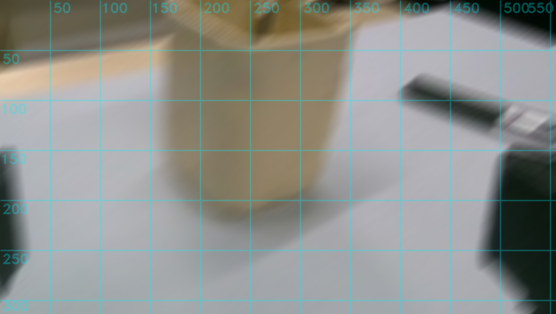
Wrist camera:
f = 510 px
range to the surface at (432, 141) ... 403 mm
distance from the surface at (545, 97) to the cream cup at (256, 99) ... 355 mm
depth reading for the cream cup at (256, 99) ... 247 mm
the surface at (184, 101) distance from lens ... 274 mm
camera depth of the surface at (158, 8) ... 1660 mm
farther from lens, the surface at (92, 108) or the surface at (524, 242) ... the surface at (92, 108)
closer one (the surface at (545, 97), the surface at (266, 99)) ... the surface at (266, 99)
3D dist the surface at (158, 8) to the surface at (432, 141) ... 1445 mm
